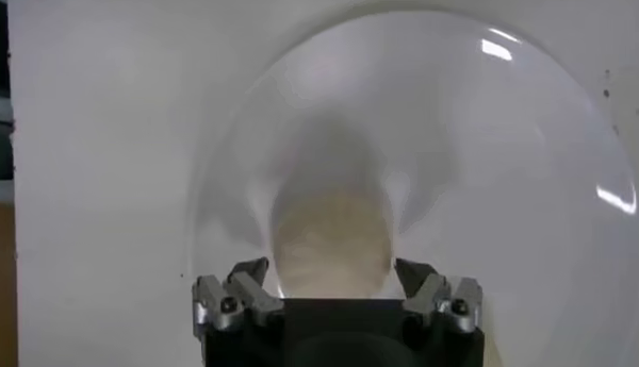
1. If I drew a straight line from the baozi at pixel [330, 244] to the spot at [459, 89], how long would it be? In millimeters, please.
145
2. distance the spot at [183, 152] and the spot at [611, 182]
In millimeters, please.
313
3. The baozi at pixel [330, 244] — depth? In millimeters, please.
246
4. Kindly provide the distance between the spot at [597, 271] and the spot at [617, 357]. In millimeters, please.
69
5. camera to the spot at [374, 186] distance pls
In millimeters, please.
249
6. How far does the spot at [617, 357] lie from the point of view of this shot? In millimeters, please.
265
7. How much distance separates the camera from the spot at [597, 271]? In millimeters, please.
261
8. Looking at this photo, what's the depth of the spot at [611, 182]? In millimeters, please.
259
